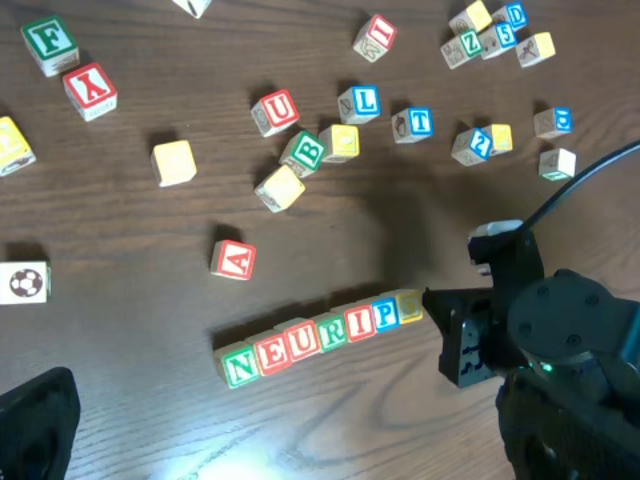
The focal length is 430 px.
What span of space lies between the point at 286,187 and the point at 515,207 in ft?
1.08

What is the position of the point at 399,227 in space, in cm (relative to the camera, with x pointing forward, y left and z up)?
(48.9, -8.6, 1.4)

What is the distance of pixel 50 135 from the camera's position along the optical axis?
0.34 metres

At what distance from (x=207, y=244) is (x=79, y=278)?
11.1 cm

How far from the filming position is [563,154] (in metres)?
0.58

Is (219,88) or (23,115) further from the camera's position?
(219,88)

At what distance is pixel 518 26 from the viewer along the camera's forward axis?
559 millimetres

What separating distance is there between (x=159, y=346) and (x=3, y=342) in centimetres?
11.8

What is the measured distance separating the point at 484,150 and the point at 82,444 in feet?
1.64

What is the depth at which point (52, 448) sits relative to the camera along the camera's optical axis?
8.6 centimetres

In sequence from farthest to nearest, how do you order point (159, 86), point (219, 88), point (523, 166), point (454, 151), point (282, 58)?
point (523, 166) > point (454, 151) > point (282, 58) > point (219, 88) > point (159, 86)

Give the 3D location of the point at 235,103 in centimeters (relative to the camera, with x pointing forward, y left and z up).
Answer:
(41.4, 8.3, 13.2)

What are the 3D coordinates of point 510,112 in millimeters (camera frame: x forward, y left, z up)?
(583, -245, 166)

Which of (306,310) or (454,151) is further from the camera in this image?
(454,151)

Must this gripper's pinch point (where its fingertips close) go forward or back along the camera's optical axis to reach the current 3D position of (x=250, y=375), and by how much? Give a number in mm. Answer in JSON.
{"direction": "forward", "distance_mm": 276}

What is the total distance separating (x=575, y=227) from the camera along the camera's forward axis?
0.62 metres

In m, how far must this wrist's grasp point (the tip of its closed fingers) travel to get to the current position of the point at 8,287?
0.29

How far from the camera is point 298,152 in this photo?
0.41 meters

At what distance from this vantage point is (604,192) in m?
0.66

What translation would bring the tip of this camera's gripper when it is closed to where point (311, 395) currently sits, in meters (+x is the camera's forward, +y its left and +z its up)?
(0.333, 0.001, -0.120)

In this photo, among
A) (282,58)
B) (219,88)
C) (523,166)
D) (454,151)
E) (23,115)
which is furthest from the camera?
(523,166)

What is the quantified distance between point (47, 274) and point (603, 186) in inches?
28.13

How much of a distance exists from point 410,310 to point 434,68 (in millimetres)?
291

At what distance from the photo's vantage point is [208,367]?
15.13 inches

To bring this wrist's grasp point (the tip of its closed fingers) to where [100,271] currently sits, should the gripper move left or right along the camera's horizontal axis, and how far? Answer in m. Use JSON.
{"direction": "left", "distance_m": 0.176}

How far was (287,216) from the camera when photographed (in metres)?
0.43
